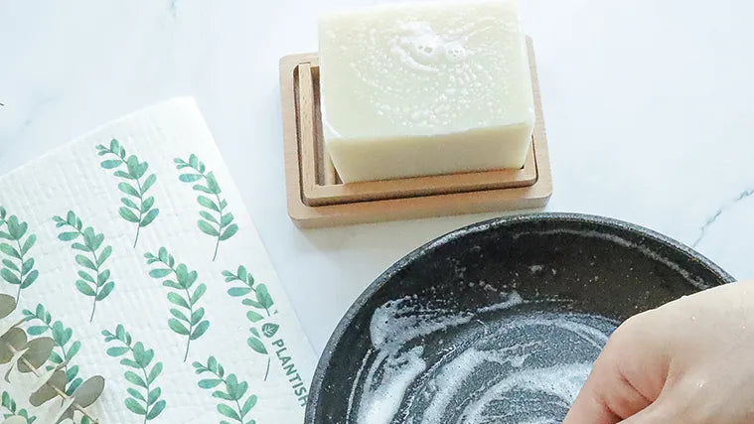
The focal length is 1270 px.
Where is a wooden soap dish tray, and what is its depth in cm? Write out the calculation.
Location: (392, 193)
Endpoints: (285, 151), (551, 193)
Apparent size = √((551 − 285)² + (193 − 151)²) = 269 px
True size ≈ 12.1 cm
Distance = focal length × true size / apparent size = 1270 × 12.1 / 269 = 57.1 cm
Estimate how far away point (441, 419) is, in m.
0.553
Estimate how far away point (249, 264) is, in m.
0.581
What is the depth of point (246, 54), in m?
0.603
